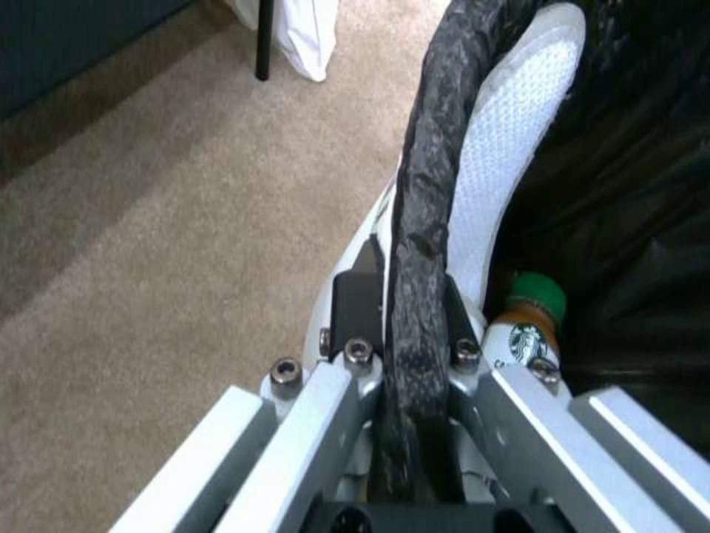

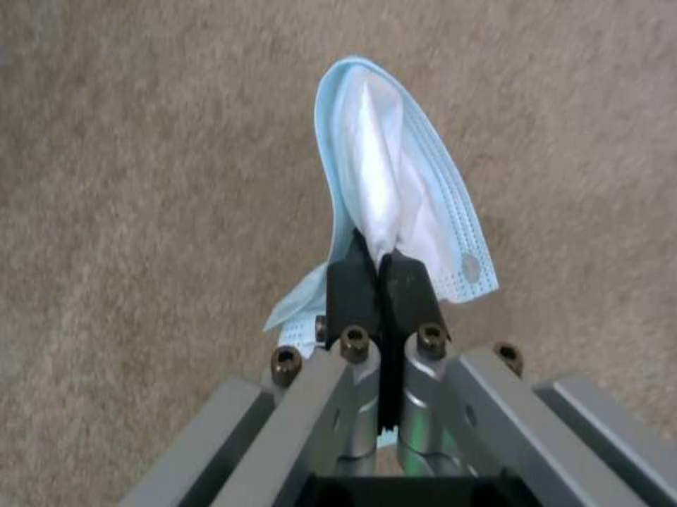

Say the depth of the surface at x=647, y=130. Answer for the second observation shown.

~0.159 metres.

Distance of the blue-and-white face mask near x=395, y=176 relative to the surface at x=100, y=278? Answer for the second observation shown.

~0.164 metres.

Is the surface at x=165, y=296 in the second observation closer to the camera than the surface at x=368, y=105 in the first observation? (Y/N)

Y.

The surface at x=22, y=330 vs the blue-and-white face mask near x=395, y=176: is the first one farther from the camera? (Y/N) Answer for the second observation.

Y.

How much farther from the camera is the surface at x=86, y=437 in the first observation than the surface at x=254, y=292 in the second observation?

0.204 metres.

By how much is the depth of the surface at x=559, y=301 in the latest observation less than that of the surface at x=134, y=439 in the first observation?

0.235 metres.

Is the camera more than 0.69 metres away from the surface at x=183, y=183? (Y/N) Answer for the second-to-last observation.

N.

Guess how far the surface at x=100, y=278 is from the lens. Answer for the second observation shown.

~0.186 metres.

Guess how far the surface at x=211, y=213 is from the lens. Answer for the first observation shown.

~0.533 metres.

